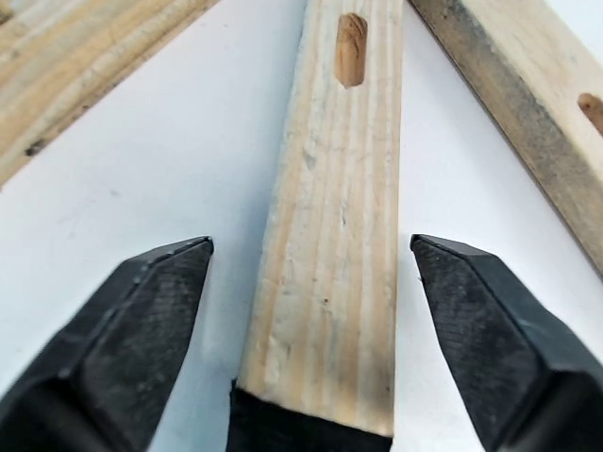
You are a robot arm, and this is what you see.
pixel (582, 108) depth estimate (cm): 11.9
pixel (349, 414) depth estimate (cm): 6.9
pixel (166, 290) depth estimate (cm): 7.3
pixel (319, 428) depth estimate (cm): 6.8
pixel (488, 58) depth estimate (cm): 12.9
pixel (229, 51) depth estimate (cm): 13.1
